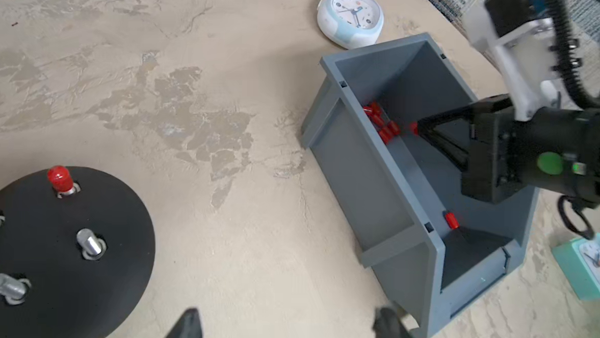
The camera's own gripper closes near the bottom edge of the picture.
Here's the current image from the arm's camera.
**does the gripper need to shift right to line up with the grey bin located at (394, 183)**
Yes

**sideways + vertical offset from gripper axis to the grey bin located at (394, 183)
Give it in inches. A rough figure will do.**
Right: 3 inches, down: 3 inches

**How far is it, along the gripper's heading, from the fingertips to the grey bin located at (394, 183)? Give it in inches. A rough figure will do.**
Around 7 inches

